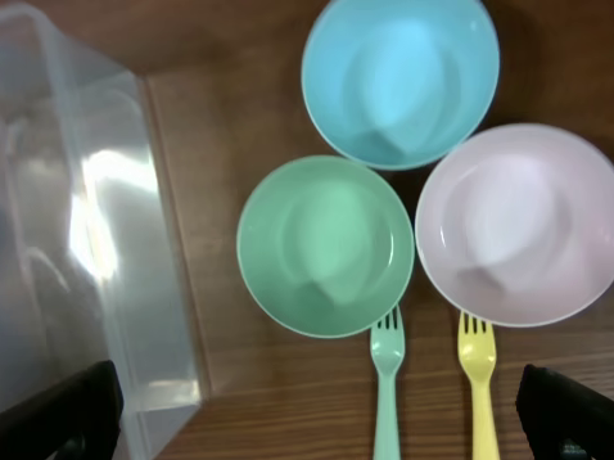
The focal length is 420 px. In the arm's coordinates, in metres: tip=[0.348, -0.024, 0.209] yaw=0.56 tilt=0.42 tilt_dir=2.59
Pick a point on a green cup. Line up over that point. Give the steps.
Green cup: pixel (324, 233)
Where the gripper would land: (389, 262)
Offset right in the image: about -0.051 m
Offset up in the image: about 0.020 m
Image right, in the arm's axes = (cos(yaw), sin(yaw)) = (cos(0.56), sin(0.56)) = (0.847, 0.531)
Image up, in the arm's axes = (-sin(yaw), cos(yaw)) = (-0.531, 0.847)
Move = offset right * image right + offset up * image up = -0.051 * (0.847, 0.531) + 0.020 * (-0.531, 0.847) = (-0.054, -0.010) m
Target = tip + move = (0.348, -0.024) + (-0.054, -0.010) = (0.294, -0.034) m
Length of the move = sqrt((-0.054)^2 + (-0.010)^2) = 0.055 m
Lined up already (within 0.02 m)? 0.055 >= 0.02, so no
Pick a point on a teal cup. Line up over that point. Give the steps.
Teal cup: pixel (401, 58)
Where the gripper would land: (389, 262)
Offset right in the image: about 0.007 m
Offset up in the image: about 0.148 m
Image right, in the arm's axes = (cos(yaw), sin(yaw)) = (cos(0.56), sin(0.56)) = (0.847, 0.531)
Image up, in the arm's axes = (-sin(yaw), cos(yaw)) = (-0.531, 0.847)
Move = offset right * image right + offset up * image up = 0.007 * (0.847, 0.531) + 0.148 * (-0.531, 0.847) = (-0.073, 0.129) m
Target = tip + move = (0.348, -0.024) + (-0.073, 0.129) = (0.275, 0.105) m
Length of the move = sqrt((-0.073)^2 + 0.129^2) = 0.148 m
Lined up already (within 0.02 m)? 0.148 >= 0.02, so no
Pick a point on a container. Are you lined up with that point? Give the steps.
Container: pixel (53, 288)
Where the gripper would land: (389, 262)
Offset right in the image: about -0.316 m
Offset up in the image: about -0.038 m
Image right, in the arm's axes = (cos(yaw), sin(yaw)) = (cos(0.56), sin(0.56)) = (0.847, 0.531)
Image up, in the arm's axes = (-sin(yaw), cos(yaw)) = (-0.531, 0.847)
Move = offset right * image right + offset up * image up = -0.316 * (0.847, 0.531) + (-0.038) * (-0.531, 0.847) = (-0.247, -0.200) m
Target = tip + move = (0.348, -0.024) + (-0.247, -0.200) = (0.101, -0.224) m
Length of the move = sqrt((-0.247)^2 + (-0.200)^2) = 0.318 m
Lined up (within 0.02 m)? 0.318 >= 0.02, so no
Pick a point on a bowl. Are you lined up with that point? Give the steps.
Bowl: pixel (523, 225)
Where the gripper would land: (389, 262)
Offset right in the image: about 0.092 m
Offset up in the image: about 0.028 m
Image right, in the arm's axes = (cos(yaw), sin(yaw)) = (cos(0.56), sin(0.56)) = (0.847, 0.531)
Image up, in the arm's axes = (-sin(yaw), cos(yaw)) = (-0.531, 0.847)
Move = offset right * image right + offset up * image up = 0.092 * (0.847, 0.531) + 0.028 * (-0.531, 0.847) = (0.063, 0.073) m
Target = tip + move = (0.348, -0.024) + (0.063, 0.073) = (0.411, 0.049) m
Length of the move = sqrt(0.063^2 + 0.073^2) = 0.096 m
Lined up (within 0.02 m)? 0.096 >= 0.02, so no
